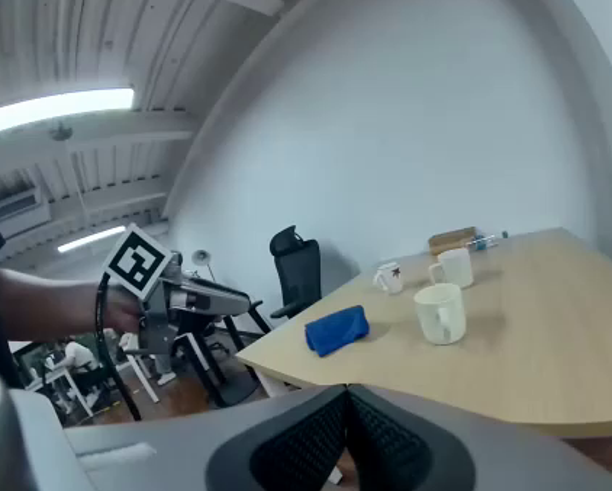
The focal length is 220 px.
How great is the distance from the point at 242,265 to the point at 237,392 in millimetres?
1347

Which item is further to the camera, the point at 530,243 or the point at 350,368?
the point at 530,243

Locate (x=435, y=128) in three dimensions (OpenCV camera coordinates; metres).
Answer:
(0.606, -0.603, 0.916)

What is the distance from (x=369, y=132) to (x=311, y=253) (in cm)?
79.2

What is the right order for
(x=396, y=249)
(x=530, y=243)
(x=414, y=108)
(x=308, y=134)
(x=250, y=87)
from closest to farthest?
(x=530, y=243) → (x=414, y=108) → (x=396, y=249) → (x=308, y=134) → (x=250, y=87)

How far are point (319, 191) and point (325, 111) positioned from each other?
0.519 meters

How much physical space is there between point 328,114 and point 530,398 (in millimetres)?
1562

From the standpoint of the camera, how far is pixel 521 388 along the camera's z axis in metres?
0.145

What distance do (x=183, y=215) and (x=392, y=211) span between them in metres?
3.502

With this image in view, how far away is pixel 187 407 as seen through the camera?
186.4 centimetres

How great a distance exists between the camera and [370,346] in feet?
1.356

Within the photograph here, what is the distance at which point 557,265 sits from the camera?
0.342 meters

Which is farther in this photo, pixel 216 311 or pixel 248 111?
pixel 248 111

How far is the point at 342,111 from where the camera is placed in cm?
124.6

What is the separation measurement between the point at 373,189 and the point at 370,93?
55.0 centimetres

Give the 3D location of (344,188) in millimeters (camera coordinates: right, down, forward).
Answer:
(235, -368, 1376)

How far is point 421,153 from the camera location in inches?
39.27

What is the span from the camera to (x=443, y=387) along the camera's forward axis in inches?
8.61

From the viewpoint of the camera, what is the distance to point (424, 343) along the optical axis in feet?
1.110

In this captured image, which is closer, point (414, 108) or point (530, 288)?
point (530, 288)

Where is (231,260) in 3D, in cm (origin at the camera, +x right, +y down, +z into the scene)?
(-92.0, 17.3, 271.0)

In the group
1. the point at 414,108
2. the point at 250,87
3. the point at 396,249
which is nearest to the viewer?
the point at 414,108

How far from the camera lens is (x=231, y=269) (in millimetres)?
2778
